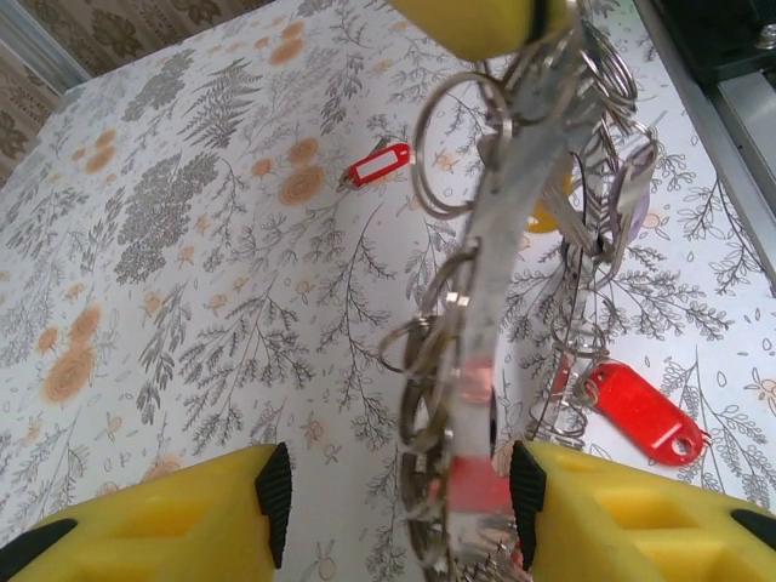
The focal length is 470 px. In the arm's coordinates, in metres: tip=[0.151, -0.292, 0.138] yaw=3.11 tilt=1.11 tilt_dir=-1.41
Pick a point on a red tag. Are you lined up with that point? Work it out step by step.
Red tag: pixel (386, 160)
Where the gripper would land if lowered vertically: (517, 544)
Offset right in the image: about -0.050 m
Offset up in the image: about 0.243 m
Image right, in the arm's axes = (cos(yaw), sin(yaw)) = (cos(3.11), sin(3.11)) = (-1.000, 0.032)
Image up, in the arm's axes = (-sin(yaw), cos(yaw)) = (-0.032, -1.000)
Move = offset right * image right + offset up * image up = -0.050 * (-1.000, 0.032) + 0.243 * (-0.032, -1.000) = (0.042, -0.245) m
Target = tip + move = (0.151, -0.292) + (0.042, -0.245) = (0.193, -0.537) m
Length of the move = sqrt(0.042^2 + (-0.245)^2) = 0.249 m
Lined up (within 0.02 m)? 0.249 >= 0.02, so no
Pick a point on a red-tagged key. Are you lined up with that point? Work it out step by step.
Red-tagged key: pixel (656, 424)
Where the gripper would land if lowered vertically: (517, 544)
Offset right in the image: about 0.062 m
Offset up in the image: about 0.038 m
Image right, in the arm's axes = (cos(yaw), sin(yaw)) = (cos(3.11), sin(3.11)) = (-1.000, 0.032)
Image up, in the arm's axes = (-sin(yaw), cos(yaw)) = (-0.032, -1.000)
Move = offset right * image right + offset up * image up = 0.062 * (-1.000, 0.032) + 0.038 * (-0.032, -1.000) = (-0.063, -0.036) m
Target = tip + move = (0.151, -0.292) + (-0.063, -0.036) = (0.088, -0.328) m
Length of the move = sqrt((-0.063)^2 + (-0.036)^2) = 0.073 m
Lined up (within 0.02 m)? 0.073 >= 0.02, so no
